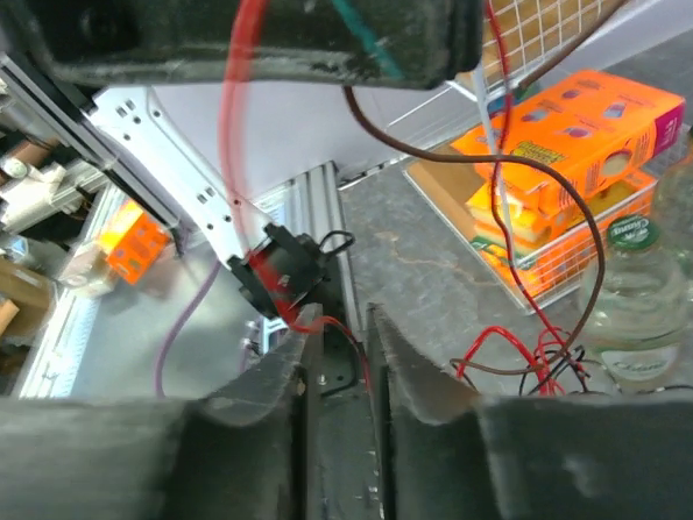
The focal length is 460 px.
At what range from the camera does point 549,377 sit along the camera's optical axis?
0.385 m

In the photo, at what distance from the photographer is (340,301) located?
54.9 cm

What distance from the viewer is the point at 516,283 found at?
1.413ft

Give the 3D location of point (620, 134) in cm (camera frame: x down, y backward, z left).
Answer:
(-9.6, -34.4, -20.9)

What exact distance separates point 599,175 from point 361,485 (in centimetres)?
33.2

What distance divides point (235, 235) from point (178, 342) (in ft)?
0.930

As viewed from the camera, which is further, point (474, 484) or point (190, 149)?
point (190, 149)

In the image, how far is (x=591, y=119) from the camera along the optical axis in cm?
36.6

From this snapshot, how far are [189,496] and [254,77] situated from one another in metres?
0.064

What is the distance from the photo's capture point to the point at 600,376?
1.241 ft

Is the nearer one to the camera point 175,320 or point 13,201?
point 175,320

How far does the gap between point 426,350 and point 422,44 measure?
43.1 centimetres

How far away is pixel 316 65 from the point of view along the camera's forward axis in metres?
0.067

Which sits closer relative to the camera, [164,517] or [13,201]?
[164,517]

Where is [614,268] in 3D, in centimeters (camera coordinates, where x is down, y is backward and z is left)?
(0.5, -28.5, -17.0)

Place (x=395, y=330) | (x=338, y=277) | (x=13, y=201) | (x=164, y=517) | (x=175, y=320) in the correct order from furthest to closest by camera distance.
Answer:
(x=13, y=201), (x=175, y=320), (x=338, y=277), (x=395, y=330), (x=164, y=517)

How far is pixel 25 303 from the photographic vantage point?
2049 millimetres

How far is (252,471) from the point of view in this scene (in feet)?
0.162

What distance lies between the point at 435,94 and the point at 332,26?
2.000 feet

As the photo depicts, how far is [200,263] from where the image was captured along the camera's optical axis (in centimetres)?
73.9

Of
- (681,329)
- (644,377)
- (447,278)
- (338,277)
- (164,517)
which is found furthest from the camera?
(338,277)

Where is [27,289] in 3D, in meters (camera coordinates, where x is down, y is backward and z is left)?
(0.139, -2.166, 1.527)

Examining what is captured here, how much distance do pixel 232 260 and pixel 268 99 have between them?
0.328 m
